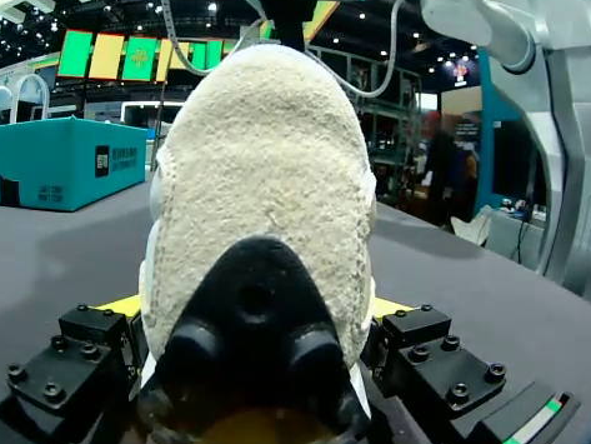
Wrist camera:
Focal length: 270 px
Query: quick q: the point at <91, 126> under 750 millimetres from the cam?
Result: yes
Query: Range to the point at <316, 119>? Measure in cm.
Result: around 7.4 centimetres
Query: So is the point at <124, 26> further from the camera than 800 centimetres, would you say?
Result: no
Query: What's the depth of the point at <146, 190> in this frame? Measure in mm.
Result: around 497 millimetres
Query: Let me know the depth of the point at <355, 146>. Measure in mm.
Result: around 78 millimetres
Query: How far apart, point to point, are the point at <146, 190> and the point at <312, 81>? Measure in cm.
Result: around 53.0 centimetres
